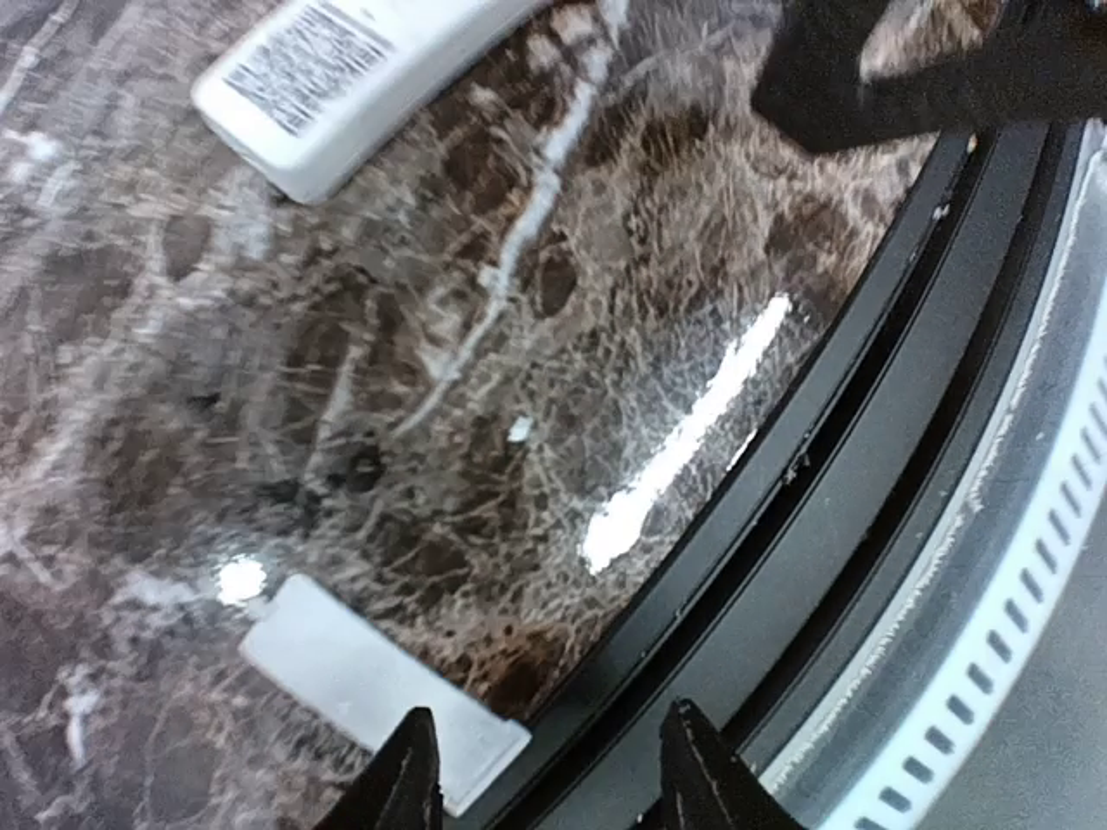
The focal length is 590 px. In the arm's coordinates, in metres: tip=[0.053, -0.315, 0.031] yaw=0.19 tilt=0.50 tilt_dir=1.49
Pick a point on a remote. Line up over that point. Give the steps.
Remote: at (329, 76)
Where the gripper would land: (535, 676)
Error right in the picture ≈ -0.041 m
Error up in the picture ≈ 0.122 m
Picture right, in the arm's axes = (cos(yaw), sin(yaw)) = (cos(0.19), sin(0.19)) = (0.982, 0.189)
Picture up, in the arm's axes = (-sin(yaw), cos(yaw)) = (-0.189, 0.982)
Move = error right · picture right + error up · picture up = -0.041 · (0.982, 0.189) + 0.122 · (-0.189, 0.982) = (-0.063, 0.112) m
New position = tip + move = (0.053, -0.315) + (-0.063, 0.112) = (-0.010, -0.203) m
Distance to move = √((-0.063)² + 0.112²) = 0.129 m
Lined up already (within 0.02 m)? 0.129 ≥ 0.02, so no
